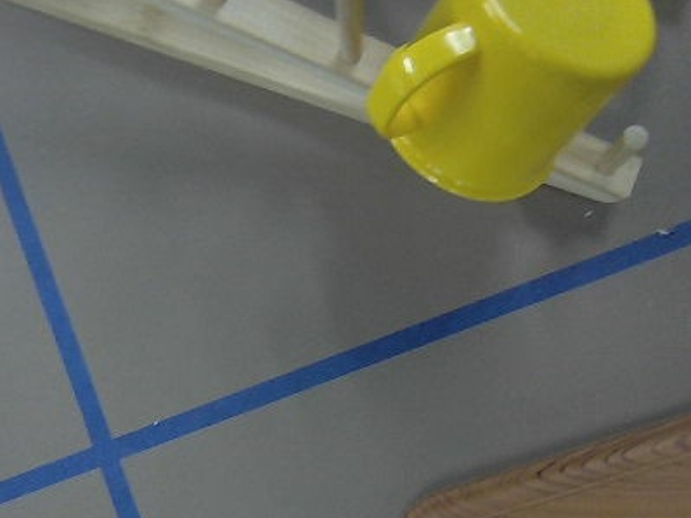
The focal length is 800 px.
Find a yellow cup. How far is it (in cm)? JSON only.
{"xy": [539, 30], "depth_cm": 24.2}
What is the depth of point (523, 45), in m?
0.24
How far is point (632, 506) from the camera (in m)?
0.32
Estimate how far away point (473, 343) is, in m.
0.35
